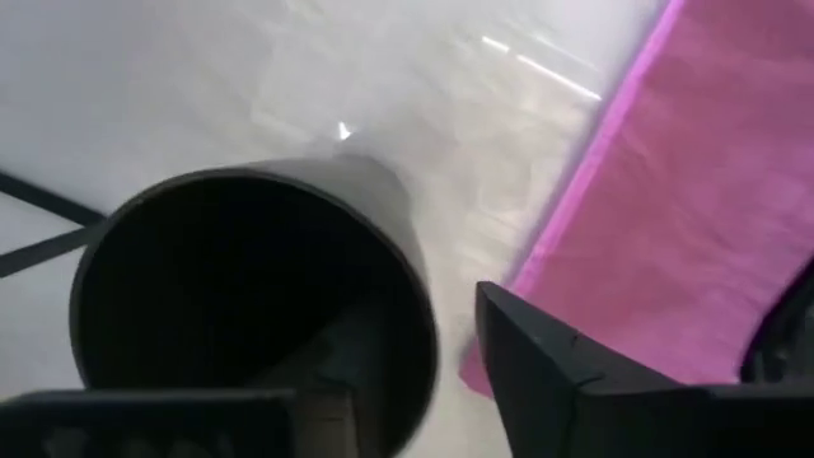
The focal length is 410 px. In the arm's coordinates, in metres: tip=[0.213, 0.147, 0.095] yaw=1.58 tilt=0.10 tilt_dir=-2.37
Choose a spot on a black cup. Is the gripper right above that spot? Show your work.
Black cup: pixel (238, 256)
Where the gripper would land: (443, 213)
Gap right in the image ≈ -0.073 m
Gap up in the image ≈ -0.002 m
Image right, in the arm's axes = (cos(yaw), sin(yaw)) = (cos(1.58), sin(1.58)) = (-0.009, 1.000)
Image up, in the arm's axes = (-sin(yaw), cos(yaw)) = (-1.000, -0.009)
Move = gap right * image right + gap up * image up = -0.073 * (-0.009, 1.000) + (-0.002) * (-1.000, -0.009) = (0.003, -0.073) m
Target = tip + move = (0.213, 0.147) + (0.003, -0.073) = (0.216, 0.074) m
Length of the move = sqrt(0.003^2 + (-0.073)^2) = 0.073 m
Lined up (within 0.02 m)? 0.073 >= 0.02, so no
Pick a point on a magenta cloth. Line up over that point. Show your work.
Magenta cloth: pixel (674, 247)
Where the gripper would land: (443, 213)
Gap right in the image ≈ 0.111 m
Gap up in the image ≈ -0.014 m
Image right, in the arm's axes = (cos(yaw), sin(yaw)) = (cos(1.58), sin(1.58)) = (-0.009, 1.000)
Image up, in the arm's axes = (-sin(yaw), cos(yaw)) = (-1.000, -0.009)
Move = gap right * image right + gap up * image up = 0.111 * (-0.009, 1.000) + (-0.014) * (-1.000, -0.009) = (0.013, 0.111) m
Target = tip + move = (0.213, 0.147) + (0.013, 0.111) = (0.226, 0.258) m
Length of the move = sqrt(0.013^2 + 0.111^2) = 0.112 m
Lined up already (within 0.02 m)? 0.112 >= 0.02, so no
